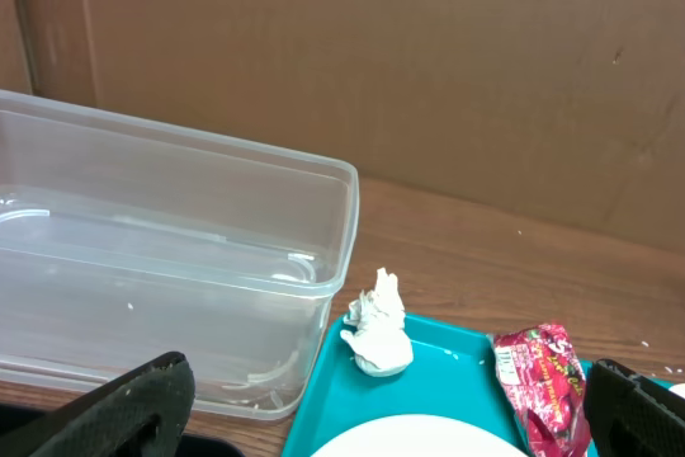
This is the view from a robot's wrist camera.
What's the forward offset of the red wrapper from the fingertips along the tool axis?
Along the tool axis, the red wrapper sits beyond the tool tip by 163 mm.
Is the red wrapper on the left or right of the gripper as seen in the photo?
With the gripper as reference, the red wrapper sits to the right.
